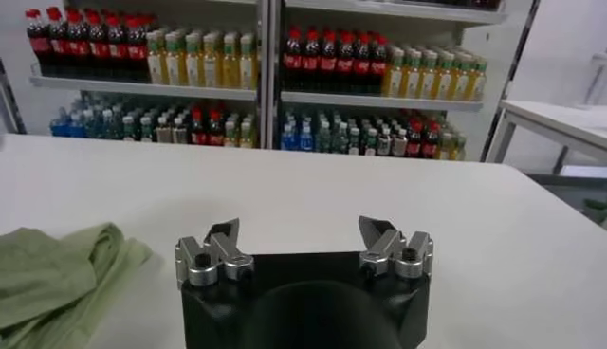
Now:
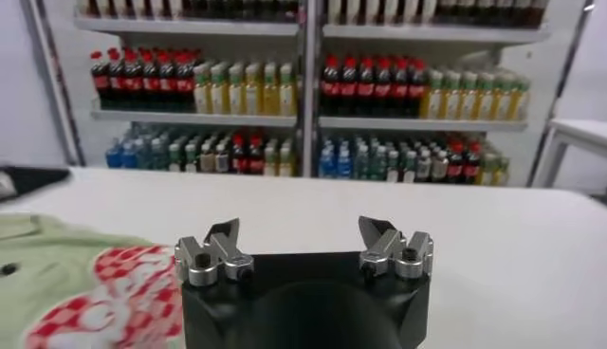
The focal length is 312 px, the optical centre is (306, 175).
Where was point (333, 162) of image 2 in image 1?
[295, 138]
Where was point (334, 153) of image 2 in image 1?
[296, 128]
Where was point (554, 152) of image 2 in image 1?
[503, 132]
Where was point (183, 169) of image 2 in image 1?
[139, 142]
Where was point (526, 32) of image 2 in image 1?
[486, 13]
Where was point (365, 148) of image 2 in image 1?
[327, 124]
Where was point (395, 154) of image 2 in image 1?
[357, 131]
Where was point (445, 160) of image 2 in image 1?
[404, 138]
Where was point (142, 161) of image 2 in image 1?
[93, 134]
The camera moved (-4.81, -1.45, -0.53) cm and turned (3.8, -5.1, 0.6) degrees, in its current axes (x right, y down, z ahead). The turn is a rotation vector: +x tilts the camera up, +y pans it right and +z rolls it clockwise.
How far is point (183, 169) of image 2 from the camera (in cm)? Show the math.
Match in image 1: (139, 142)
Lens distortion: small
Corrected for the turn = (139, 142) rotated by (-3.8, 5.1, -0.6) degrees = (174, 165)
Parallax in x = 174 − 183 = -9 px, too small to triangulate
Estimated depth ≈ 142.7 cm
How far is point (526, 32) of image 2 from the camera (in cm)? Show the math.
Match in image 1: (486, 13)
Lens distortion: small
Corrected for the turn = (486, 13) rotated by (-3.8, 5.1, -0.6) degrees = (517, 28)
Parallax in x = 517 − 526 = -9 px, too small to triangulate
Estimated depth ≈ 118.9 cm
